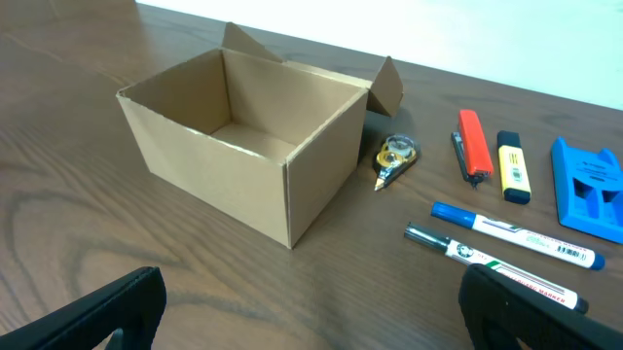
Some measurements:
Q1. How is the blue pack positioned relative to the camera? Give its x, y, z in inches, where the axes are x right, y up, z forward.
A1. (11.3, 0.1, 12.7)

